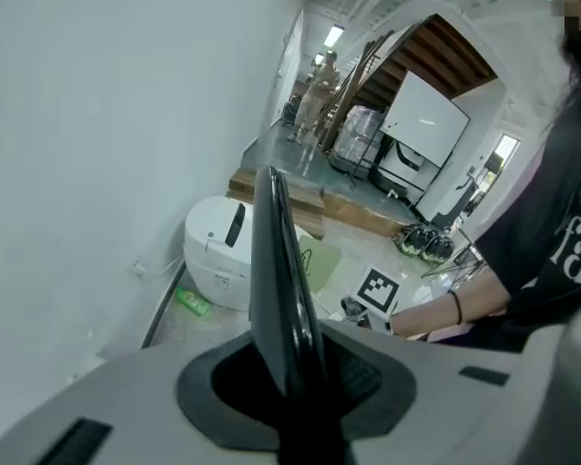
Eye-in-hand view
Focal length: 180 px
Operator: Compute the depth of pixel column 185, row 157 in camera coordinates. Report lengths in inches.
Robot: 28.6 in
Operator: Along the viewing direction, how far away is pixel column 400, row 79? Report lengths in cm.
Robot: 200.8 cm
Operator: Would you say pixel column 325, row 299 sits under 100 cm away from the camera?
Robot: no
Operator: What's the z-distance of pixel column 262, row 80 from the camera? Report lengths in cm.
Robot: 150.9 cm
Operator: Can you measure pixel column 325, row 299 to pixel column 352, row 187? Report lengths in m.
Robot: 1.791 m
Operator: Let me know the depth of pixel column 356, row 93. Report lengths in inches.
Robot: 108.9 in
